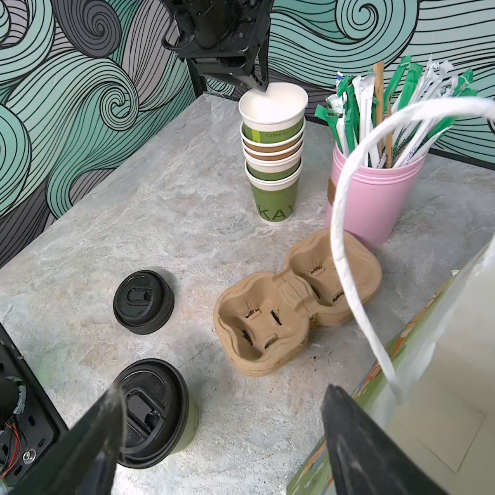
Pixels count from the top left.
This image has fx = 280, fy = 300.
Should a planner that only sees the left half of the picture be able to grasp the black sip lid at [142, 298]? yes
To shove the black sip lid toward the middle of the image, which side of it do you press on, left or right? left
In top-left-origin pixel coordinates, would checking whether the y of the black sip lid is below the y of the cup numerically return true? no
